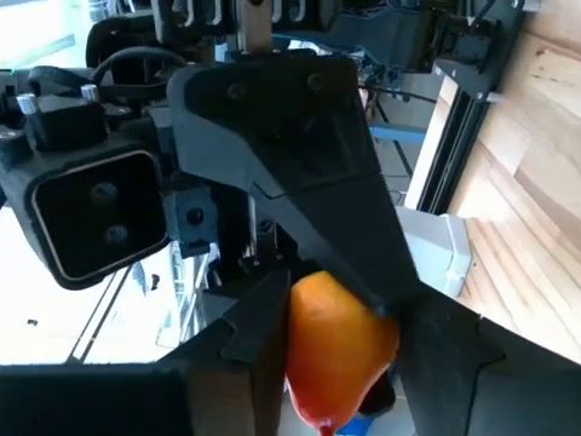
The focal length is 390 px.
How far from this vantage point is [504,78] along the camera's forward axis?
48.9cm

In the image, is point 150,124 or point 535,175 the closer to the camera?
point 150,124

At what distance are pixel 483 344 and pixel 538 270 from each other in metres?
0.40

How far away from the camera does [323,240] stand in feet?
0.30

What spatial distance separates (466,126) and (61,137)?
536 millimetres

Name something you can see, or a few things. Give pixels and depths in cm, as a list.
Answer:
- small orange fruit (331,345): 8.5 cm

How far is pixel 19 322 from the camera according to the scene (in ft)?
9.00

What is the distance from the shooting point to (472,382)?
5.9 cm

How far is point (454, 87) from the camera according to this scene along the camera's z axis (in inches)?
24.41

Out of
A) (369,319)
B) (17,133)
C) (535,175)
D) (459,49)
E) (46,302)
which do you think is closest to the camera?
(369,319)

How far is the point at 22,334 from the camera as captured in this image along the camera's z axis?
8.936 feet

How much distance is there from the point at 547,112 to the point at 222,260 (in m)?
0.40

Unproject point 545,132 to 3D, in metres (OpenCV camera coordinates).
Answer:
(0.268, -0.090, 0.400)

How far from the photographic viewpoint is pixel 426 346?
76 mm

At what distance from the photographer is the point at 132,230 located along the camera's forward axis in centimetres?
14.7

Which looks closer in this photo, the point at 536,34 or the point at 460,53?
the point at 536,34

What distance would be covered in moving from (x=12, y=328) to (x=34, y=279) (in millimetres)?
400

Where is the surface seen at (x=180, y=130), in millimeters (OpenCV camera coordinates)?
(-32, -26, 116)
